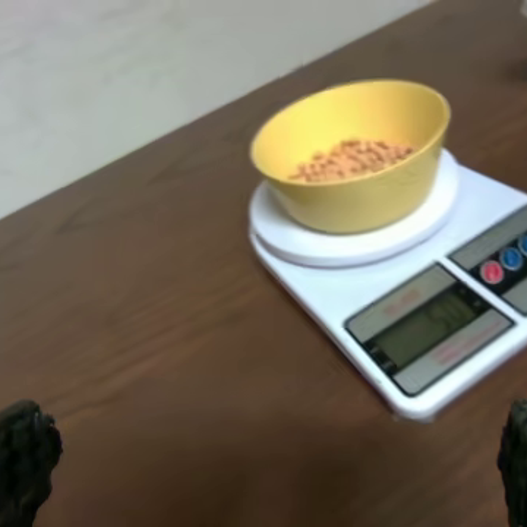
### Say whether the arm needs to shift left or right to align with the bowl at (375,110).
right

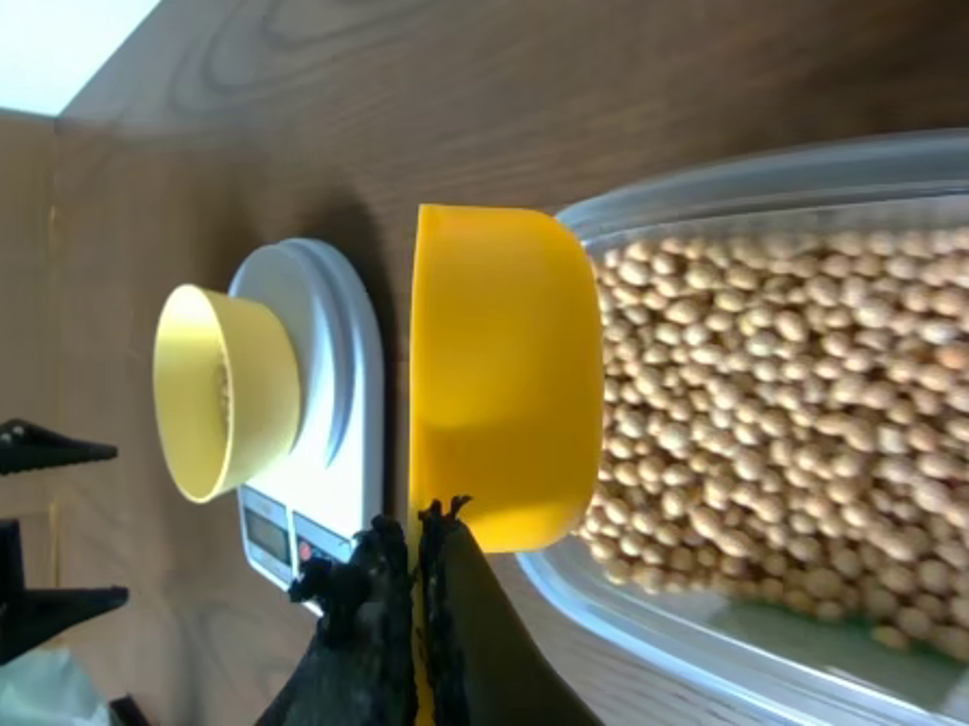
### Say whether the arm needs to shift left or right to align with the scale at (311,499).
left

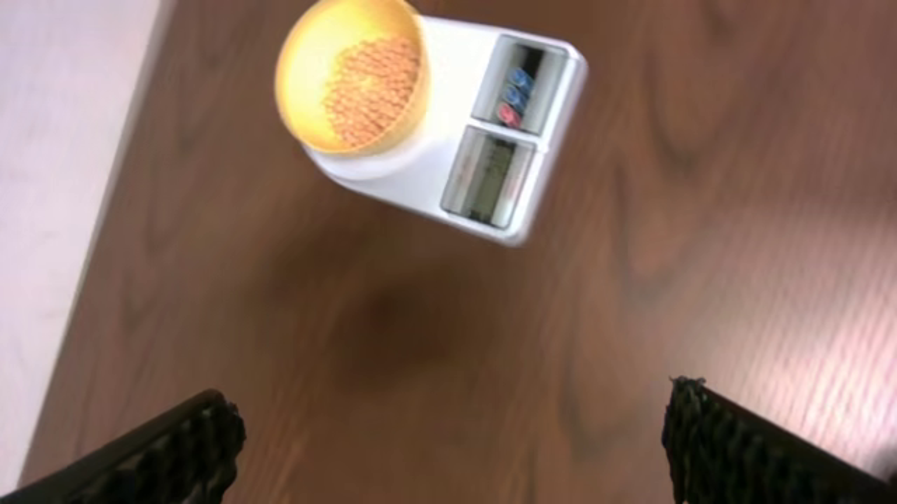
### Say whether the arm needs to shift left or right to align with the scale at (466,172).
right

